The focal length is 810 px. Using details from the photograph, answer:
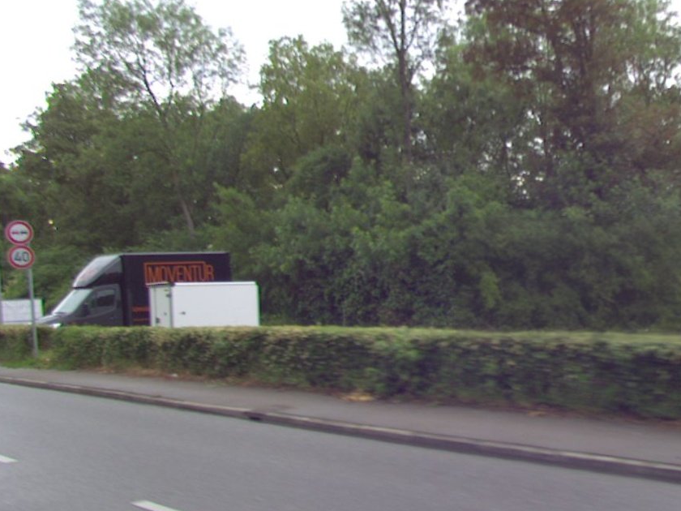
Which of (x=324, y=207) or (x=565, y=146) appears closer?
(x=565, y=146)

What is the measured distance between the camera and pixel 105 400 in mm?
15417

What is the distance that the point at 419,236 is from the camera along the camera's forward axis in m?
29.4

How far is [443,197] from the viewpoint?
34.2 m

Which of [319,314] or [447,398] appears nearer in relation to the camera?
[447,398]

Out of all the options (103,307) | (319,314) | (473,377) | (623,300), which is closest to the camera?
(473,377)

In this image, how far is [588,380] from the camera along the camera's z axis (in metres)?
8.73

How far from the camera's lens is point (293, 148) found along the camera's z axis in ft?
146

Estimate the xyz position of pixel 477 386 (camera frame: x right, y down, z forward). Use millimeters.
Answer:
(1768, 1654, 10327)

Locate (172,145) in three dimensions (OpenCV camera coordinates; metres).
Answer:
(-8.86, -5.75, 46.87)

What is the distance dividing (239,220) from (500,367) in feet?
101

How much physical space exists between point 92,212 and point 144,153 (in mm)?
9324

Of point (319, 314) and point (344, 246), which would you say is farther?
point (319, 314)

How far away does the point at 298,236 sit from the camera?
3737cm

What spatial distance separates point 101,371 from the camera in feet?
63.5

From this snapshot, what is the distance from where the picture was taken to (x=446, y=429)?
8998 millimetres

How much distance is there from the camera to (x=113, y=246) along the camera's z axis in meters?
54.3

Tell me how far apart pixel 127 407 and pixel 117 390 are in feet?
5.60

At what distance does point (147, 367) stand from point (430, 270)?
46.1 ft

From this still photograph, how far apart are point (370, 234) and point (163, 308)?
37.4ft

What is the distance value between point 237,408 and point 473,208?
60.3 feet

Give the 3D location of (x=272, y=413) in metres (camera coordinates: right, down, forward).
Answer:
(-0.92, 2.13, 11.50)

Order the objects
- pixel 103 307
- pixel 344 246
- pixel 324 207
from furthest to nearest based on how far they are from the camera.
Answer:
pixel 324 207 → pixel 344 246 → pixel 103 307
